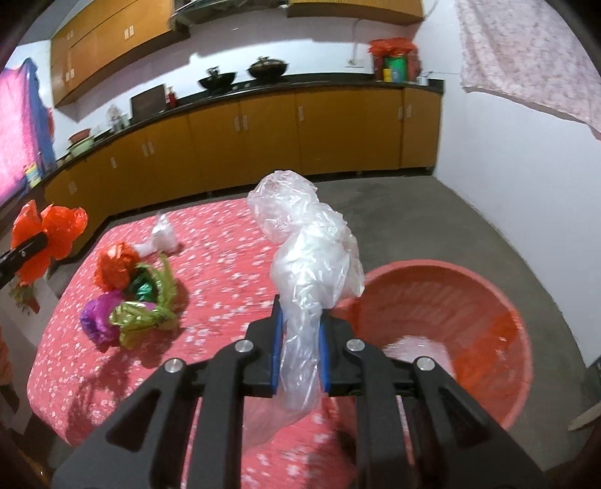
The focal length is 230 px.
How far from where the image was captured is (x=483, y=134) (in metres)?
1.00

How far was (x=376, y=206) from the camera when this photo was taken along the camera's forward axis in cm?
140.9

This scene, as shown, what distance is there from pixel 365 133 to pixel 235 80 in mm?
1228

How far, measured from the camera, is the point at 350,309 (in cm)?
26.6

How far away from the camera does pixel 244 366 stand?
7.0 cm

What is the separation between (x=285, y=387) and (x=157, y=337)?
24.6cm

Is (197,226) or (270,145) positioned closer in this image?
(197,226)

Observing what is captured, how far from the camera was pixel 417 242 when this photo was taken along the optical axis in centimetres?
110.7

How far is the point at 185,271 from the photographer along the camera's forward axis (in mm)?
346

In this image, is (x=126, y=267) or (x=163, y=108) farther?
(x=163, y=108)

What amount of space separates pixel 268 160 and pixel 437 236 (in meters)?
1.24

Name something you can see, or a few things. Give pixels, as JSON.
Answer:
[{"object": "small clear bag", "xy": [161, 239]}, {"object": "clear plastic bag", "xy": [307, 260]}, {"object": "red basin", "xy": [499, 296]}]

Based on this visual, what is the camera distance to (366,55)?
1.50 meters

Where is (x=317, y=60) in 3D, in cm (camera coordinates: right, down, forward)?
(16.2, -163.0, 154.3)

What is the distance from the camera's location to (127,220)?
5.386 ft

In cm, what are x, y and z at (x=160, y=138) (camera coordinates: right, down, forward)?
(-104.0, -80.5, 135.5)

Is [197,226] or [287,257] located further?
[197,226]

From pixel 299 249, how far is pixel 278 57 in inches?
84.79
